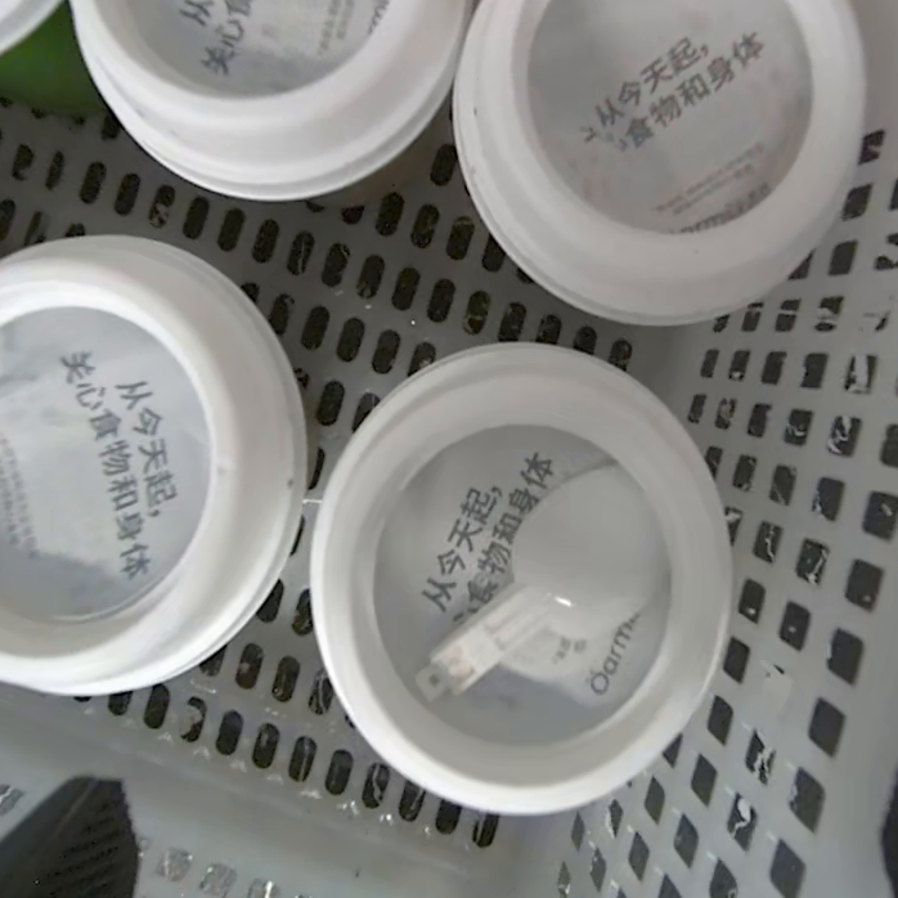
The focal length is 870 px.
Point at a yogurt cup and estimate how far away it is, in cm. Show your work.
Pixel: (665, 66)
Edge pixels: (459, 63), (859, 139)
Apparent size = √((859 − 459)² + (139 − 63)²) = 407 px
Actual size ≈ 6.9 cm
Distance = focal length × actual size / apparent size = 870 × 6.9 / 407 = 14.7 cm
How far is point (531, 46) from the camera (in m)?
0.151
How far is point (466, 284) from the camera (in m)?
0.223
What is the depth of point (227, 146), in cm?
14.7
